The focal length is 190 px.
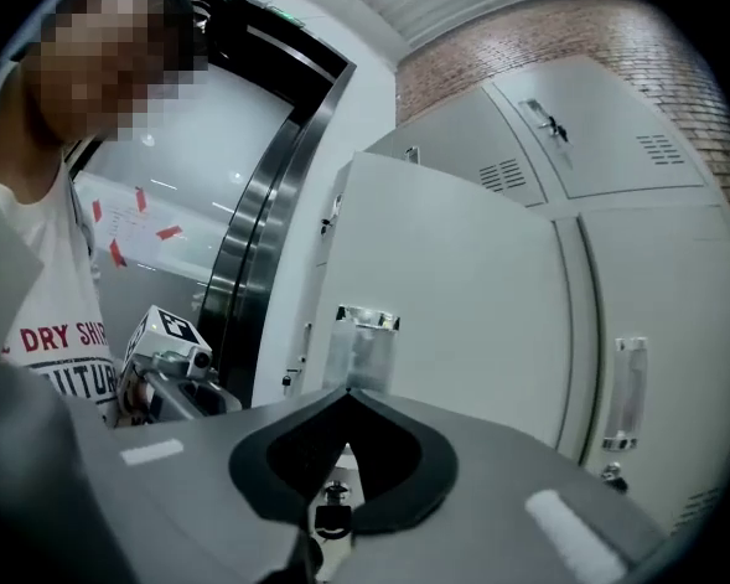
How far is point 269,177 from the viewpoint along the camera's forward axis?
0.719 meters

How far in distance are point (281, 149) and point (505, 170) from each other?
3.211ft

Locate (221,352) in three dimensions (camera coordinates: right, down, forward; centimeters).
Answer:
(-50.1, 21.0, 53.4)

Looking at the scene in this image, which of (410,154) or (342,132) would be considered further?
(342,132)

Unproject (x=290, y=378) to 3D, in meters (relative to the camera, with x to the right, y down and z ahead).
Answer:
(-0.195, 0.229, 0.444)

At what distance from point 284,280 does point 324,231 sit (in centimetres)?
20.1

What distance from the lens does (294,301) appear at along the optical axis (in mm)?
569

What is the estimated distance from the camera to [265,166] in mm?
709

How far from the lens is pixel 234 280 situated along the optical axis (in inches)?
23.72

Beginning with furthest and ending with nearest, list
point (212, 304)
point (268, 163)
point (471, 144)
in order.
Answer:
point (268, 163)
point (212, 304)
point (471, 144)

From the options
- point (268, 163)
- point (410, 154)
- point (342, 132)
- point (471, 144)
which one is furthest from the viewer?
point (342, 132)

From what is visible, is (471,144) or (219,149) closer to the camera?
(471,144)

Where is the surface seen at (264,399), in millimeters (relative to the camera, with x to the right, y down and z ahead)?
(-294, 318, 461)

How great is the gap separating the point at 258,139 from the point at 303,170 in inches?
16.96

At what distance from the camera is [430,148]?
0.363m

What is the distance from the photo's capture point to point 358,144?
913 mm

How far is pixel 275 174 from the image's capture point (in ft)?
2.430

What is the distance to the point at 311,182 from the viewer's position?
2.182 ft

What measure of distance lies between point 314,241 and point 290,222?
11.1cm

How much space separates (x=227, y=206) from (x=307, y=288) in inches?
19.43

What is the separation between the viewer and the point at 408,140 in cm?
43.0

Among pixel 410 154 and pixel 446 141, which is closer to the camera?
pixel 446 141

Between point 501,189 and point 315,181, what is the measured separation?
664 mm
